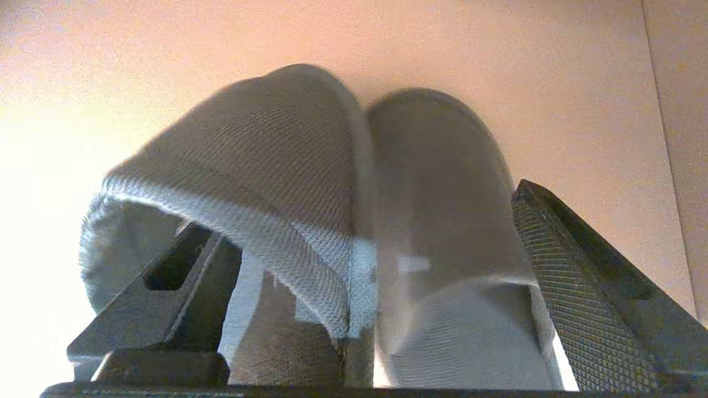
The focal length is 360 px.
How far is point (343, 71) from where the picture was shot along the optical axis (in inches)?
11.11

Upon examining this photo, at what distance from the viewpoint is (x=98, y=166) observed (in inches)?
10.26

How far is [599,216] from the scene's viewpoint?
0.248 m

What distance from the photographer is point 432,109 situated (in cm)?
25.8

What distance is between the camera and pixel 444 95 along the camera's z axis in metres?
0.272

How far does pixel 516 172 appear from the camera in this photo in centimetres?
25.9

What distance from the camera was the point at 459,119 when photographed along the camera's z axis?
256mm
